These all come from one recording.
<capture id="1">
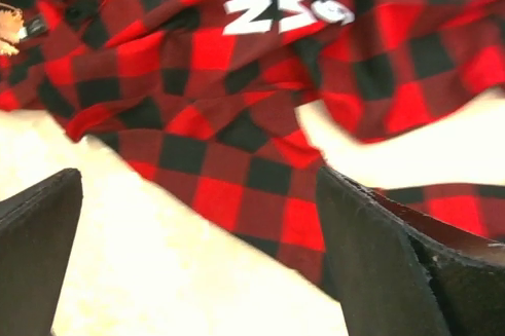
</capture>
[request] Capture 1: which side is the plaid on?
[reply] left
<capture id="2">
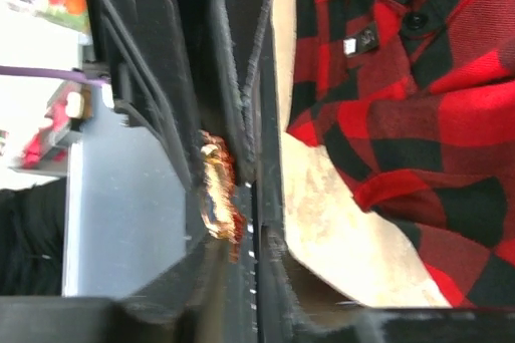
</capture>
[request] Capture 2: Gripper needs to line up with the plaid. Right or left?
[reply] right
